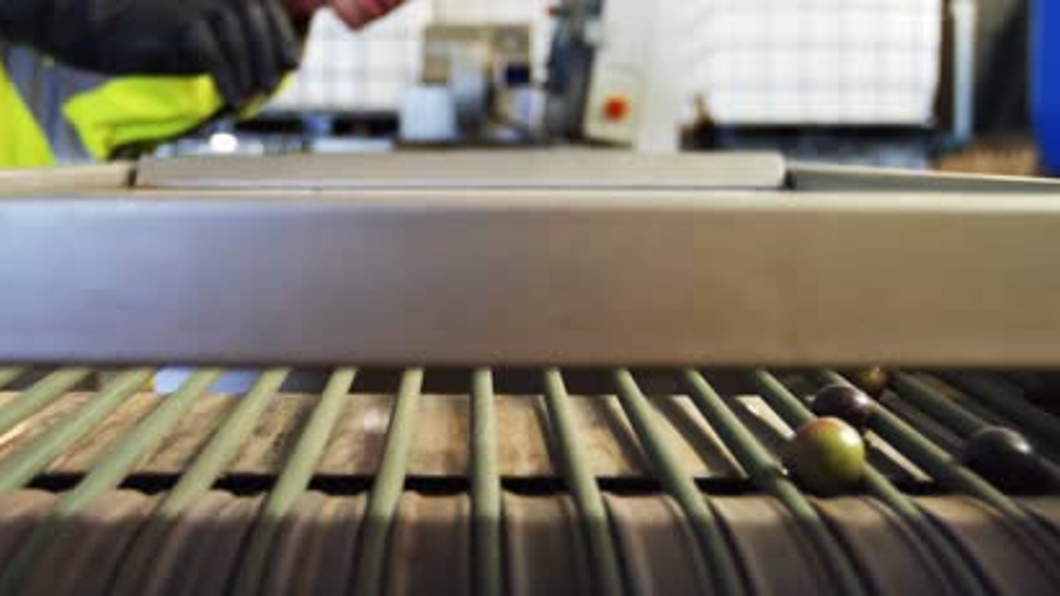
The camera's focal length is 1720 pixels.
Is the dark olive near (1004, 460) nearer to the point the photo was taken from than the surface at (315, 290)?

no

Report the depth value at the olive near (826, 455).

approximately 42.6 cm

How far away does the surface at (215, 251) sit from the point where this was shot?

approximately 30.4 cm

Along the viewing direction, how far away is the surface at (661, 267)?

approximately 30.5 cm

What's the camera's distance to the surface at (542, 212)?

approximately 30.5 cm

